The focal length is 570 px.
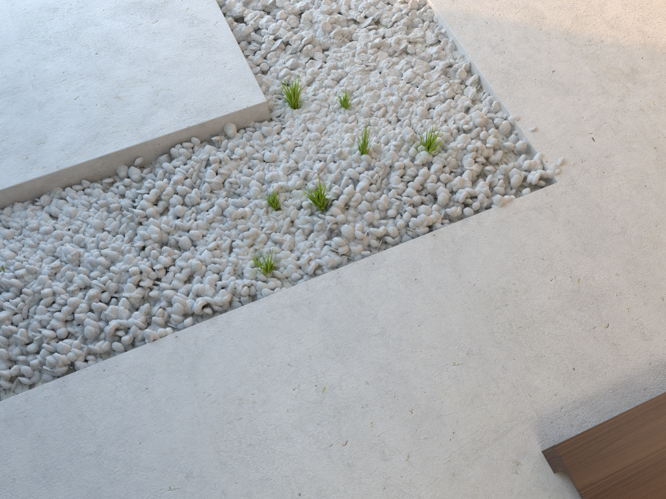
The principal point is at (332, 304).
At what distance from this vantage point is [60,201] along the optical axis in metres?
2.01

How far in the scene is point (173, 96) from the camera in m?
2.11

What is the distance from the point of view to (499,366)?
1.77 meters

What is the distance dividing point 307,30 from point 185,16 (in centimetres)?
49

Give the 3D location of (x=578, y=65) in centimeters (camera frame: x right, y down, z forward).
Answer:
(97, -94, 226)

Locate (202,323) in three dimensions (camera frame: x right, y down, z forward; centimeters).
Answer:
(-41, 6, 182)

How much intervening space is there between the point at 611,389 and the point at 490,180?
0.81 meters

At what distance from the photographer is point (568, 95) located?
2198mm

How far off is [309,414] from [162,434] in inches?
17.1

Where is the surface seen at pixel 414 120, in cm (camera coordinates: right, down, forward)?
(31, -69, 217)

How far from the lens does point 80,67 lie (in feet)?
7.09

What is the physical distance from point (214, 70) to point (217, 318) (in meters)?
0.98

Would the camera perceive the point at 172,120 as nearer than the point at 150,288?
No

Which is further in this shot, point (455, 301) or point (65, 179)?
point (65, 179)

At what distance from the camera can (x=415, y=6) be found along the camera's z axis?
2410 mm

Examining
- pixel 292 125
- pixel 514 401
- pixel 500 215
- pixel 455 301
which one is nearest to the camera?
pixel 514 401

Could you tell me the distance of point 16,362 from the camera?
5.99 feet

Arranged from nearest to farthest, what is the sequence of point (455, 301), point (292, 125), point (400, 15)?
point (455, 301) → point (292, 125) → point (400, 15)

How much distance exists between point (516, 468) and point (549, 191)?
3.20 feet

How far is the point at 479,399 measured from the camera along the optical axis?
1.73 metres

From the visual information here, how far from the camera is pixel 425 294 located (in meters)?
1.87

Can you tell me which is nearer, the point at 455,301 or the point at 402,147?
the point at 455,301

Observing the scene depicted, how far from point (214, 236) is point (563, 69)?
150 centimetres
